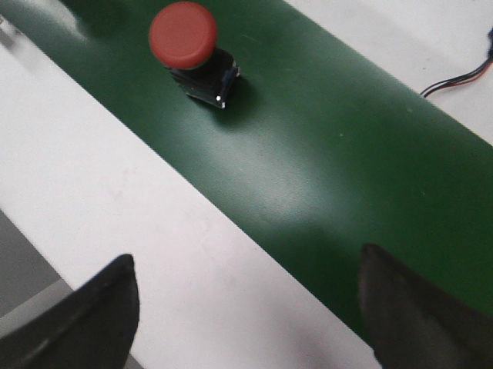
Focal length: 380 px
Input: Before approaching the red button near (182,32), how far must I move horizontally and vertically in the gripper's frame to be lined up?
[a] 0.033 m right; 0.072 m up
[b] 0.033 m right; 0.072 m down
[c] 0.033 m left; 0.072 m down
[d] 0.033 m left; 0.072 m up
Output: [d]
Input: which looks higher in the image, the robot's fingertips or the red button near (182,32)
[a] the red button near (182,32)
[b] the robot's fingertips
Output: [a]
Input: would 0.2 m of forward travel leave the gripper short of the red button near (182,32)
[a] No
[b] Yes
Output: [a]
